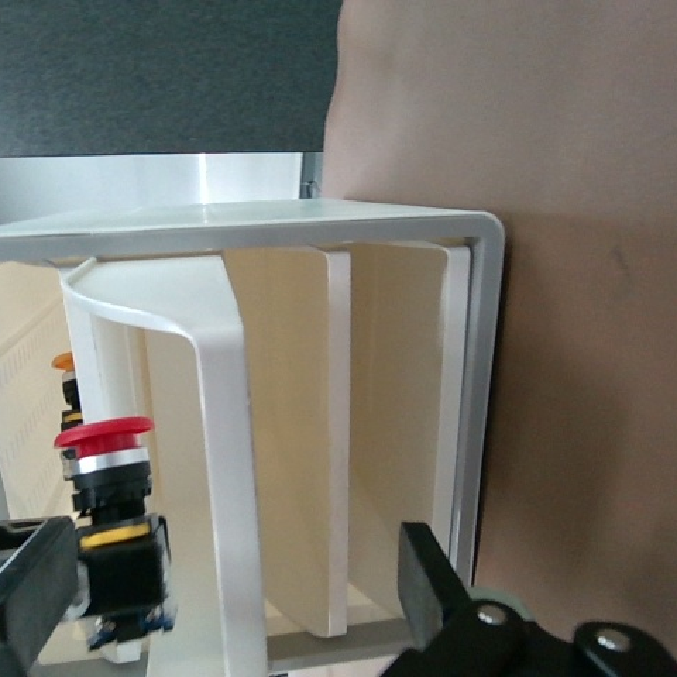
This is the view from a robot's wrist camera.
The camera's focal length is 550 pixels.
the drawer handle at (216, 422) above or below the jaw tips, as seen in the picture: Above.
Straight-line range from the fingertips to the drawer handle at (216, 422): 4.6 centimeters.
